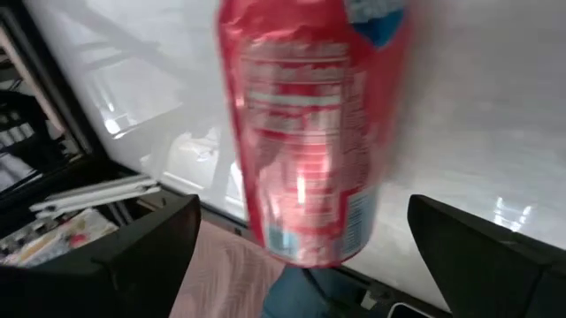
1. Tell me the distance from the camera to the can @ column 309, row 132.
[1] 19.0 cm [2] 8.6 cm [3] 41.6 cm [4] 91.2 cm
[2] 8.6 cm
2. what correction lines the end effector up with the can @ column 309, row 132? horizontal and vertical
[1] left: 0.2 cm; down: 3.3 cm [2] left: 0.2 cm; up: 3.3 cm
[2] left: 0.2 cm; up: 3.3 cm
